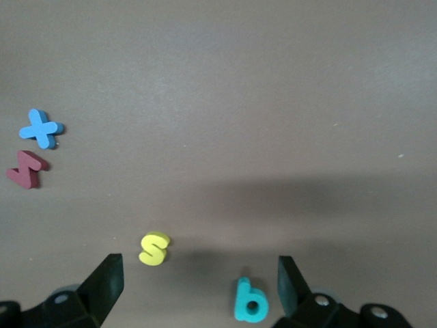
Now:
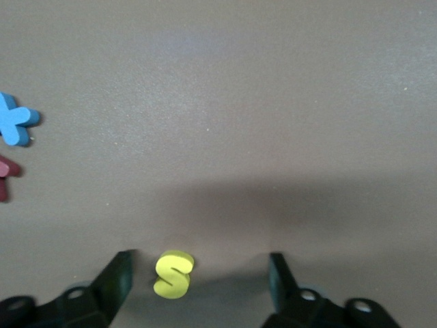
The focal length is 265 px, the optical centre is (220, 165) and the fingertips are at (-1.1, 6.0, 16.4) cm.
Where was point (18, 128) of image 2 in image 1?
[48, 136]
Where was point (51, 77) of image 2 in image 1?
[74, 95]
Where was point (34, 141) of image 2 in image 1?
[59, 146]
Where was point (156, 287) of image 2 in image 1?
[140, 256]
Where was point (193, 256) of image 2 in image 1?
[170, 236]
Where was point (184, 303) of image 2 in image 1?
[163, 269]
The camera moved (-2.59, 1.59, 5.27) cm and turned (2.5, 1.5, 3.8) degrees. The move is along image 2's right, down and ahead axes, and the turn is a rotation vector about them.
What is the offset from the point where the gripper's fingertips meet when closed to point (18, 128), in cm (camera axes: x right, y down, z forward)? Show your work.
In image 1: (48, 136)
Lens distortion: small
Corrected for the turn = (48, 136) rotated by (-2.5, -1.5, -3.8) degrees = (37, 159)
Shift in y = 159 − 128 = 31 px
Pixels from centre = 159 − 165 = -6 px
Depth = (focal length × move down − pixels from centre × move ahead) ÷ shift = (265 × 1.59 − (-6) × 5.27) ÷ 31 = (421.35 − (-31.62)) ÷ 31 = 452.97 ÷ 31 = 14.6 cm
Right of the camera ≈ -11.3 cm
Down from the camera ≈ -2.0 cm
Offset = (right, down, depth) − fingertips = (-11.3, -2.0, 14.6) − (-1.1, 6.0, 16.4) = (-10.2, -8.0, -1.8) cm
Between the fingers? no
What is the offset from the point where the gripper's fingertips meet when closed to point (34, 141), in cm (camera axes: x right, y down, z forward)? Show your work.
In image 1: (59, 146)
Lens distortion: small
Corrected for the turn = (59, 146) rotated by (-2.5, -1.5, -3.8) degrees = (49, 168)
Shift in y = 168 − 141 = 27 px
Pixels from centre = 168 − 165 = 3 px
Depth = (focal length × move down − pixels from centre × move ahead) ÷ shift = (265 × 1.59 − 3 × 5.27) ÷ 27 = (421.35 − 15.81) ÷ 27 = 405.54 ÷ 27 = 15.0 cm
Right of the camera = (x − centre x) × depth ÷ focal length = (34 − 220) × 15.0 ÷ 265 = -10.5 cm
Down from the camera = (y − centre y) × depth ÷ focal length = (141 − 165) × 15.0 ÷ 265 = -1.4 cm
Offset = (right, down, depth) − fingertips = (-10.5, -1.4, 15.0) − (-1.1, 6.0, 16.4) = (-9.4, -7.4, -1.4) cm
Between the fingers? no
